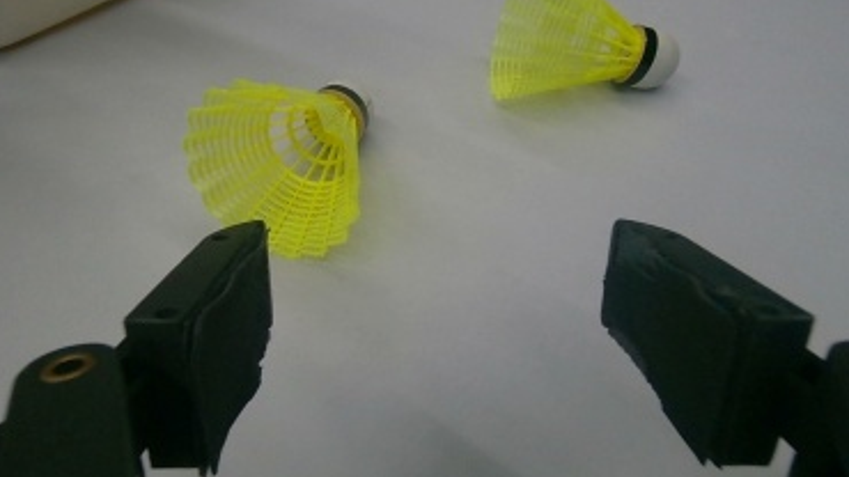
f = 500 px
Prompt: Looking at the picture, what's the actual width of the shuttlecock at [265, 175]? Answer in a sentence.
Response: My estimate is 5.8 centimeters.

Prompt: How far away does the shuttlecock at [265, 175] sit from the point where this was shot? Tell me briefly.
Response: About 19.1 centimeters from the camera.

